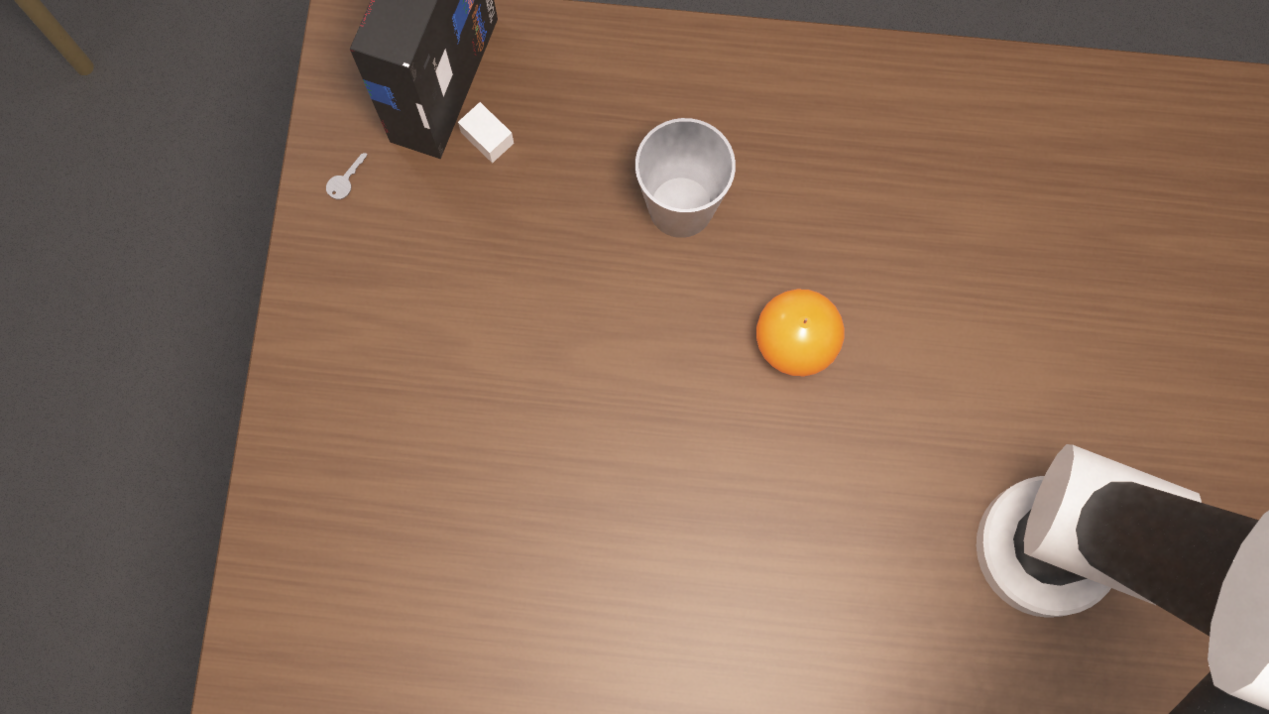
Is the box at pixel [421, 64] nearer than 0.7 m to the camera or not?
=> No.
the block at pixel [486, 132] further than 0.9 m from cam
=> Yes.
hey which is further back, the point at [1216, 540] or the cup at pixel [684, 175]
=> The cup at pixel [684, 175].
